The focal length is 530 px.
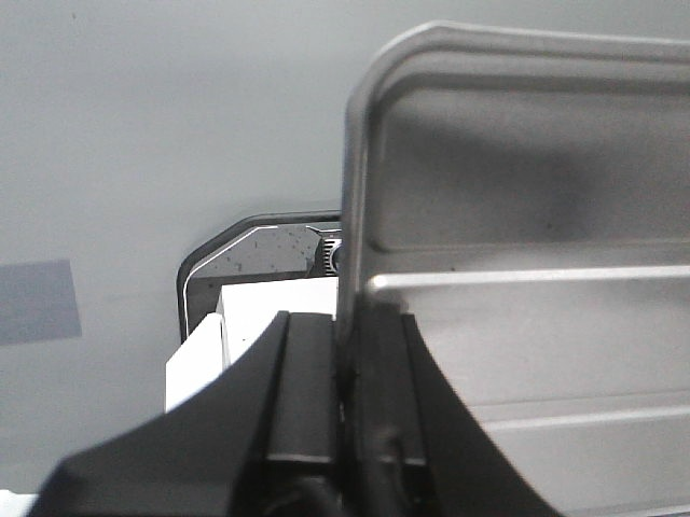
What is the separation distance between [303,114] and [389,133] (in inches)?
33.80

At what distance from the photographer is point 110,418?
1.114 metres

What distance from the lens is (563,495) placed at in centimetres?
20.5

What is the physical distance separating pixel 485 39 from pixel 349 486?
9.3 centimetres

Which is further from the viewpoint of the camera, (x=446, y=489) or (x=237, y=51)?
(x=237, y=51)

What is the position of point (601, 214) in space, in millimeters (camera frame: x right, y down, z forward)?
(76, -6, 153)

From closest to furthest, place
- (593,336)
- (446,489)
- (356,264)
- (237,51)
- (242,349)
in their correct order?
1. (446,489)
2. (356,264)
3. (593,336)
4. (242,349)
5. (237,51)

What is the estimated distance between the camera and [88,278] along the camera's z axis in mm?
973

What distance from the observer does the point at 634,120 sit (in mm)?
143

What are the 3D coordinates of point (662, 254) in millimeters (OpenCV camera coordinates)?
(102, 6, 165)

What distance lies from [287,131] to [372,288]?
0.849m

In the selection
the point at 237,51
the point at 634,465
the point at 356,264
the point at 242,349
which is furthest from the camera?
the point at 237,51

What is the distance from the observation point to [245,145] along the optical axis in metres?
0.939

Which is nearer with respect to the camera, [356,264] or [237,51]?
[356,264]

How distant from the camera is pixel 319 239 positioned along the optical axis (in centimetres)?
95.2

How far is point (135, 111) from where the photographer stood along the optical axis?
0.903 meters

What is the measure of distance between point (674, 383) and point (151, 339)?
38.95 inches

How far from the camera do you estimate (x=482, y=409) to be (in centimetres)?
17.8

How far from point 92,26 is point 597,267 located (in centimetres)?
94.9

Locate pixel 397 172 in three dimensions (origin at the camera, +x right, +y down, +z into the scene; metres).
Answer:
(0.016, -0.016, 0.133)

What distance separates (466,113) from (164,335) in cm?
106.1

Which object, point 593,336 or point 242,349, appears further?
point 242,349

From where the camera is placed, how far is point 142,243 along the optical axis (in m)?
0.967
